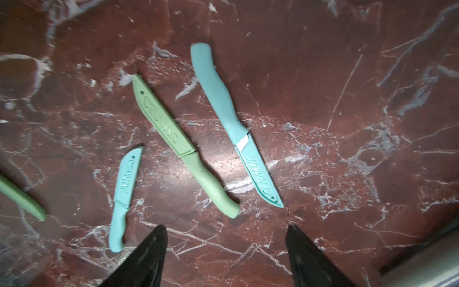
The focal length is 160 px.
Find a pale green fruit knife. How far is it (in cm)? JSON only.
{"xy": [168, 129], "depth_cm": 16.4}
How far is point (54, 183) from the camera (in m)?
0.220
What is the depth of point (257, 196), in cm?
18.4
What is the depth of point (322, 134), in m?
0.150
